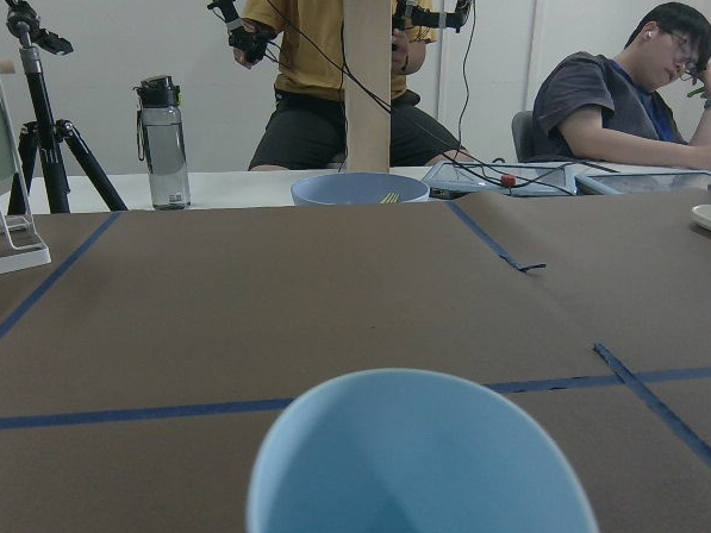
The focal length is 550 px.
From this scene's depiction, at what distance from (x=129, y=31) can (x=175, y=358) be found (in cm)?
225.8

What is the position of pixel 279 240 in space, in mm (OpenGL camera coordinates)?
(-77, 26, -562)

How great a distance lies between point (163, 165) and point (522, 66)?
2.048 m

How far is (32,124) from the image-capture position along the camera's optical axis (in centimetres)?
75.7

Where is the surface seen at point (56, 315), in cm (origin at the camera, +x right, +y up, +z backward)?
(-22.1, -3.7, -41.1)

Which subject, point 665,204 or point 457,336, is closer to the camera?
point 457,336

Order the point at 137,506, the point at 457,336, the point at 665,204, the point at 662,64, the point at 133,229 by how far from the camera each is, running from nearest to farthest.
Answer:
1. the point at 137,506
2. the point at 457,336
3. the point at 133,229
4. the point at 665,204
5. the point at 662,64

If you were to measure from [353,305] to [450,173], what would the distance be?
2.629 feet

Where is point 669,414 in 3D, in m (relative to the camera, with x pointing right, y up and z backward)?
(0.171, -0.081, -0.300)

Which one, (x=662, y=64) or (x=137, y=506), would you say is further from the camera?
(x=662, y=64)

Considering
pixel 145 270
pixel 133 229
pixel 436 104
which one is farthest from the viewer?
pixel 436 104

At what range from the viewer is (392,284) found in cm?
46.2

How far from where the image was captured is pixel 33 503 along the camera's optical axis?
24.4cm

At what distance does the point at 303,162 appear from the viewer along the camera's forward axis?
58.58 inches

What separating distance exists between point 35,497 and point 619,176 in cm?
116.0

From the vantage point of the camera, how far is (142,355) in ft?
1.178

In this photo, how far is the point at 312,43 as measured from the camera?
1.561 m

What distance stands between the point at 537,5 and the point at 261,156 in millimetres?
1677

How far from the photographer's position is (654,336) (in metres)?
0.380

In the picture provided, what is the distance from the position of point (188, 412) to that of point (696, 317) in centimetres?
35.9

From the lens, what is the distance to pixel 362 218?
0.635 meters

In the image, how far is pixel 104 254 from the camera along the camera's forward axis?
0.527 meters

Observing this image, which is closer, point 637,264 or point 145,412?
point 145,412
